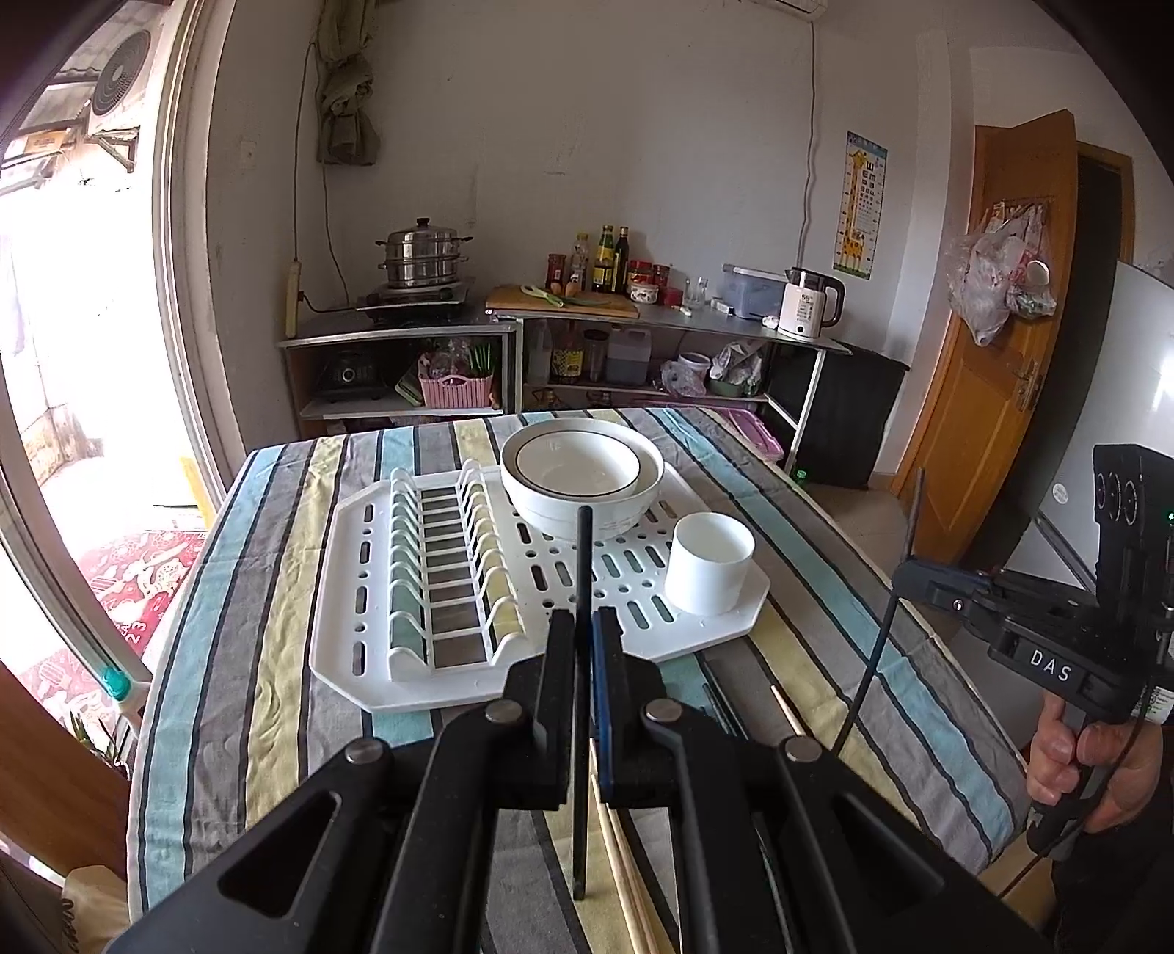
When grasped by the same hand, would the kettle stick out further from the fingers than the white cup?
Answer:
yes
When carrying the kettle past obstacles, does the arm need more clearance than with the white cup?
Answer:
yes
If one arm comes in from the left edge of the photo and another from the right, which arm is nearer to the kettle, right or left?
Answer:
right
Suppose someone pokes the kettle so it slides left in the picture; does it go away from the centre or toward the centre of the frame?
Answer:
toward the centre
Starting a slow downward pan at the top of the picture, which would a viewer see before the other: the white cup or the kettle?
Answer:
the kettle
Scanning the photo from top to bottom, do you reach the white cup after the kettle?
Answer:
yes
